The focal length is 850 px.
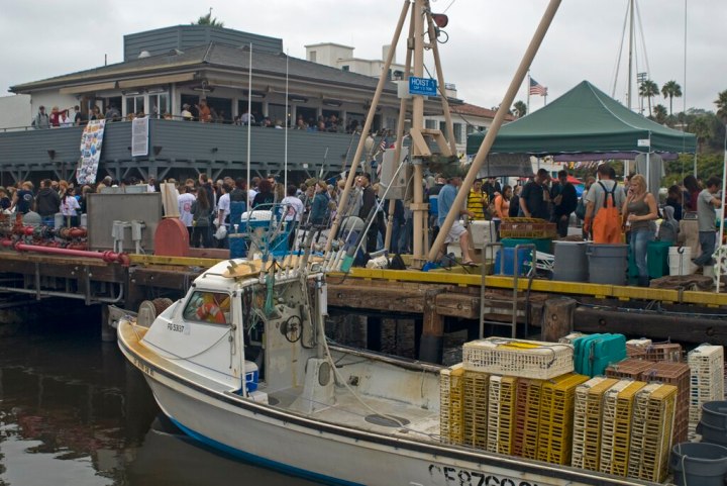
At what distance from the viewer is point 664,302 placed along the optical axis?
391 inches

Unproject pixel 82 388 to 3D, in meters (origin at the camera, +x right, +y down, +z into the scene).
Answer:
(-4.38, 2.26, 13.30)

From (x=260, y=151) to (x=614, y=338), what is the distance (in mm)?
21531

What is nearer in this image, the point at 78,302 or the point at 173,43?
the point at 78,302

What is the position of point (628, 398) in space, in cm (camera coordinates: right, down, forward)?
(204, 120, 657)

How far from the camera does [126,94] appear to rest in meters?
30.2

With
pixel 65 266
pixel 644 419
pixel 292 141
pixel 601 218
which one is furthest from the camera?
pixel 292 141

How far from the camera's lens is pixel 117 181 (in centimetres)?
2727

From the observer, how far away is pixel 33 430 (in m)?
11.2

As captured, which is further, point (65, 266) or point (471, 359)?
point (65, 266)

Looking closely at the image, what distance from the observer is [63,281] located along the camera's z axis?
58.1 ft

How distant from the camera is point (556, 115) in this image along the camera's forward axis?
13.0m

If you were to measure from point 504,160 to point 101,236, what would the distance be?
25.9ft

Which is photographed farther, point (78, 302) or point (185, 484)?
point (78, 302)

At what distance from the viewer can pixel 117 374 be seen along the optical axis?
14.1 meters

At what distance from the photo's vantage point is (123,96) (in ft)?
99.6

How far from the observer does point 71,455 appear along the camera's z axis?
10.3 metres

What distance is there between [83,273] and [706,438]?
12.4 metres

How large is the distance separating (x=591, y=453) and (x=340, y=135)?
1004 inches

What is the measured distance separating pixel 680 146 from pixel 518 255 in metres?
3.42

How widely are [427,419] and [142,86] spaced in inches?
897

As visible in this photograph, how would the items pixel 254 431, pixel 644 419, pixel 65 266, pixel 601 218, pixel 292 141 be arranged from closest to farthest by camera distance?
pixel 644 419 → pixel 254 431 → pixel 601 218 → pixel 65 266 → pixel 292 141

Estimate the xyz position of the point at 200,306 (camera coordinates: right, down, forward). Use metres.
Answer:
(-1.83, 0.71, 9.59)
